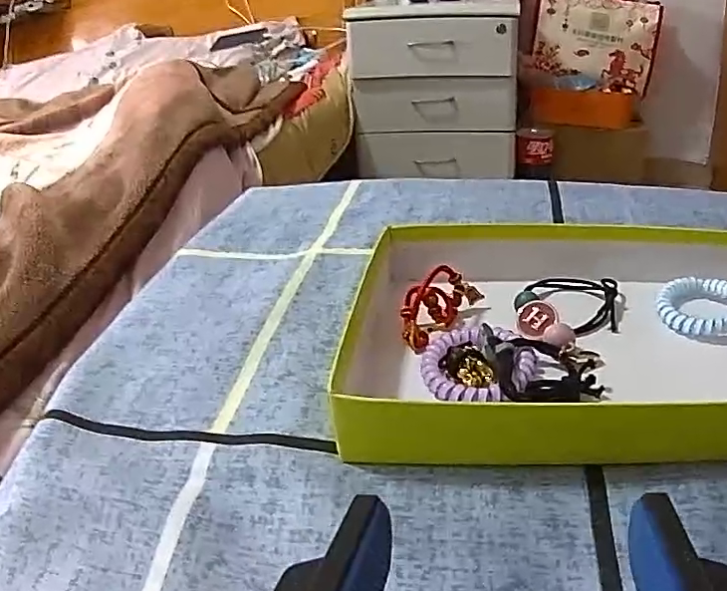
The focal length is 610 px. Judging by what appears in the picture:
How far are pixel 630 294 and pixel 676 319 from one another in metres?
0.041

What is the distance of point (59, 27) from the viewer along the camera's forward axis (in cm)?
188.6

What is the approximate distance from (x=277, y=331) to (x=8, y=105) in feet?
5.663

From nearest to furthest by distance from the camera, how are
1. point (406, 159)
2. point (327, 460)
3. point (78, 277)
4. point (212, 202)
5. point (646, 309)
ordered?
1. point (327, 460)
2. point (646, 309)
3. point (78, 277)
4. point (212, 202)
5. point (406, 159)

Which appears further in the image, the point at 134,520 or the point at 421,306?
the point at 421,306

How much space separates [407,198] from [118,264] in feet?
1.209

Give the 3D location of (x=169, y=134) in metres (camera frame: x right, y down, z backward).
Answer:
(-0.277, -0.223, -0.807)

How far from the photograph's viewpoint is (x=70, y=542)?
8.21 inches

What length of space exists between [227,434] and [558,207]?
0.282 meters

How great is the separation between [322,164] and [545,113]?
2.088 feet

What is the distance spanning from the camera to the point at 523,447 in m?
0.213

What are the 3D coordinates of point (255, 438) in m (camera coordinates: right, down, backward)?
(-0.047, 0.058, -0.250)

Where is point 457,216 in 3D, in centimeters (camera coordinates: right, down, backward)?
(6.4, -5.5, -41.8)

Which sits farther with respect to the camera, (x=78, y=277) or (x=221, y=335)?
(x=78, y=277)

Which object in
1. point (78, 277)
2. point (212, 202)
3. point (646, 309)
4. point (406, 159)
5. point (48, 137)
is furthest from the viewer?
point (406, 159)

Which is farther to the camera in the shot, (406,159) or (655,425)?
(406,159)

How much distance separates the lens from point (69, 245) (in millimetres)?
644

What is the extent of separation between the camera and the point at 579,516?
19.6 centimetres

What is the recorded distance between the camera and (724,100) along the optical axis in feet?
4.850

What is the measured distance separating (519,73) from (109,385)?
4.883ft

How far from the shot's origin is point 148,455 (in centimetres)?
24.6

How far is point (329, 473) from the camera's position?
0.229 meters

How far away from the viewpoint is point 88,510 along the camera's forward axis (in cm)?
22.1
